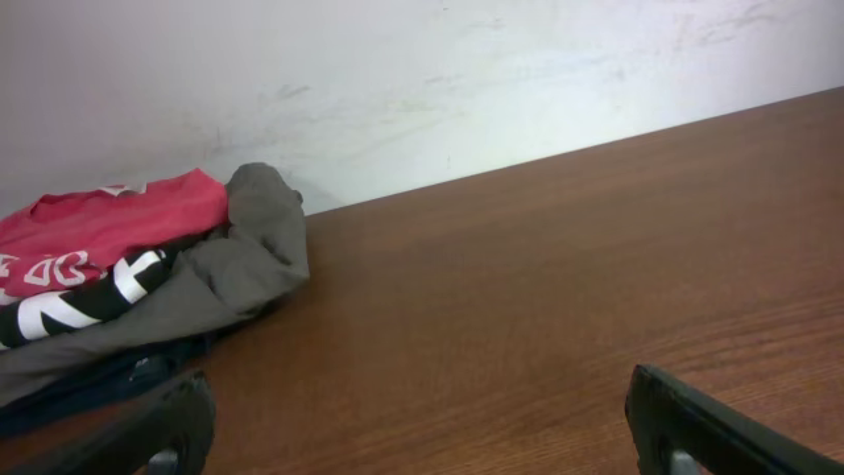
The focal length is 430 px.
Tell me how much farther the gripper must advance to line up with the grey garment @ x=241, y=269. 10.1 in.
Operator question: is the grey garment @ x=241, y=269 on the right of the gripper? No.
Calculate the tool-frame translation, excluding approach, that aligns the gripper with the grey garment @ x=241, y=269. 6.4 in to the left, 4.7 in down.
